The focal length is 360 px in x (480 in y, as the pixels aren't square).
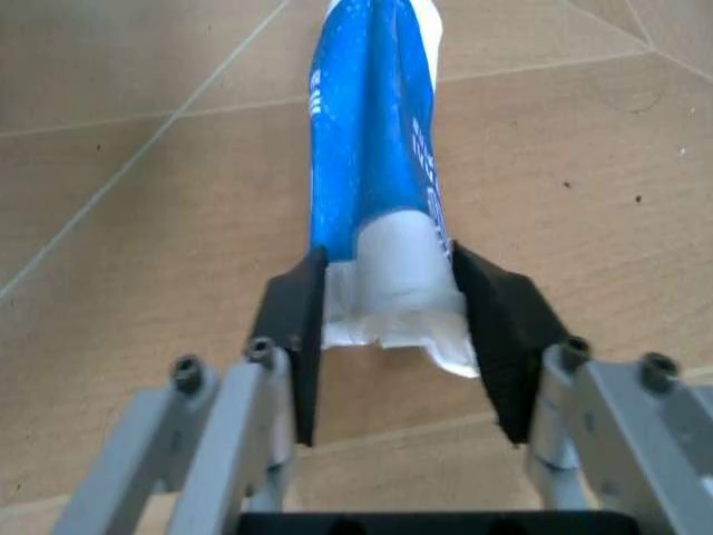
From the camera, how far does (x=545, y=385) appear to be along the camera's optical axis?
0.280 feet

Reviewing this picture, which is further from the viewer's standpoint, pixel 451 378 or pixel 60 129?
pixel 60 129

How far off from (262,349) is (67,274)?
0.138 m

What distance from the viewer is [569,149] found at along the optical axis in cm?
19.1

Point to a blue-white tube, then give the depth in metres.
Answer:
(374, 144), 0.137 metres

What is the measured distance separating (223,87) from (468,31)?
0.152 meters

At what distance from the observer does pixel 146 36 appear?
0.221 metres

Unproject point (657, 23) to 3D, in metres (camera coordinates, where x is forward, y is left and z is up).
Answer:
(0.224, -0.194, 0.117)

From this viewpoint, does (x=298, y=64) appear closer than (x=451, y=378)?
No

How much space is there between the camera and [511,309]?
9.8cm

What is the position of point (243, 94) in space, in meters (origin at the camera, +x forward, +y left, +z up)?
(0.205, 0.063, 0.075)

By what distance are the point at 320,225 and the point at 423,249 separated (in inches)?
1.70

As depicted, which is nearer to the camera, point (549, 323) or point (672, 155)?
point (549, 323)

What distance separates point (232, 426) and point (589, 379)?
0.073 m

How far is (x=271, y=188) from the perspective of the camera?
0.183 meters

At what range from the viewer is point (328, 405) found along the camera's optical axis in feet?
0.487

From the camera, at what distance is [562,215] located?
0.178 m

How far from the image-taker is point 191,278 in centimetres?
16.7
